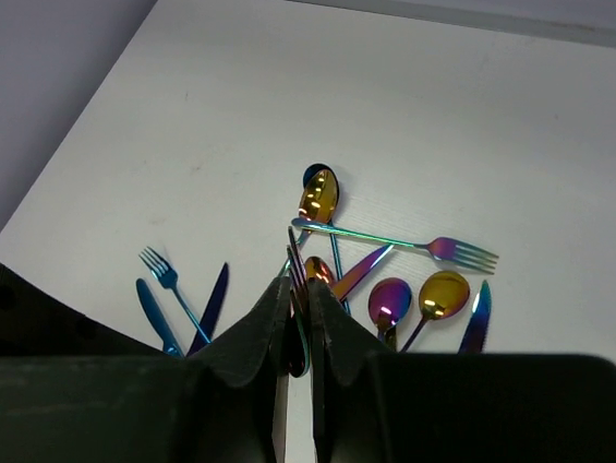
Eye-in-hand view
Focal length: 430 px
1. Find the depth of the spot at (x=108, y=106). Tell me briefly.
Seen from the camera, the spot at (x=108, y=106) lies at a depth of 67.3 centimetres.
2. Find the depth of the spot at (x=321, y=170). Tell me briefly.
Seen from the camera, the spot at (x=321, y=170) lies at a depth of 46.2 centimetres.
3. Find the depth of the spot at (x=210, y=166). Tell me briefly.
Seen from the camera, the spot at (x=210, y=166) lies at a depth of 55.5 centimetres.
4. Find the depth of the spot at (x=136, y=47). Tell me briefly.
Seen from the camera, the spot at (x=136, y=47) lies at a depth of 70.4 centimetres.
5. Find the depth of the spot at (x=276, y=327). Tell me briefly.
Seen from the camera, the spot at (x=276, y=327) lies at a depth of 10.0 centimetres.
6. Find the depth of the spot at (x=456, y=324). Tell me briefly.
Seen from the camera, the spot at (x=456, y=324) lies at a depth of 38.8 centimetres.
